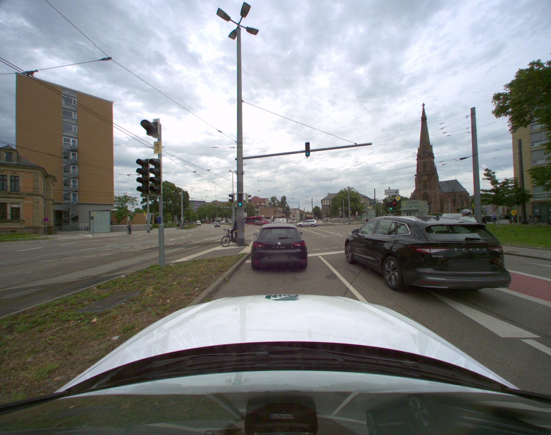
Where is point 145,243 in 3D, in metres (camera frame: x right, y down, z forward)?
(-11.12, 2.22, 17.07)

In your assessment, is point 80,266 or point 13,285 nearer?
point 13,285

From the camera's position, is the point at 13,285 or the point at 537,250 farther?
the point at 537,250

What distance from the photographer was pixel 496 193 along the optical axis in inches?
787

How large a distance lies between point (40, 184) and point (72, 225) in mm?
28790

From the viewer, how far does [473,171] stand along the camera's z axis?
670 inches

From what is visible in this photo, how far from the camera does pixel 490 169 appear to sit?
20052 millimetres

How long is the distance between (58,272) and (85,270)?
2.68ft

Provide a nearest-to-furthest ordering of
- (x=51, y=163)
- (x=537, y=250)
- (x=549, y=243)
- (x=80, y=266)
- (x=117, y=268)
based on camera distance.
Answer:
1. (x=117, y=268)
2. (x=80, y=266)
3. (x=537, y=250)
4. (x=549, y=243)
5. (x=51, y=163)

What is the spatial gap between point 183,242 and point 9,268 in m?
9.48

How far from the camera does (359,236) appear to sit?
635 centimetres

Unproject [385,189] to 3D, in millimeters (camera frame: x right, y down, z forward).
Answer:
(9856, -2452, 19179)

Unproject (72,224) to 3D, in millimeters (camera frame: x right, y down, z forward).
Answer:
(-55530, 2070, 55357)

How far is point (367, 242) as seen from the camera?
18.8 ft

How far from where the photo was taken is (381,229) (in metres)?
5.39

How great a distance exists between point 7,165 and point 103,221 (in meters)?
14.3

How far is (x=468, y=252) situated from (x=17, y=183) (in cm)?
5224

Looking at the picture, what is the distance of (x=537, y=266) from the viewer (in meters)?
6.36

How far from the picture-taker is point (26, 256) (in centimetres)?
1128

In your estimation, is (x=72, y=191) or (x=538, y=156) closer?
(x=538, y=156)

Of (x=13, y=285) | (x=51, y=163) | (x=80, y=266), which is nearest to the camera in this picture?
(x=13, y=285)

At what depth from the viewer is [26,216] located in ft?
105

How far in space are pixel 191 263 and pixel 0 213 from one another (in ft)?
159
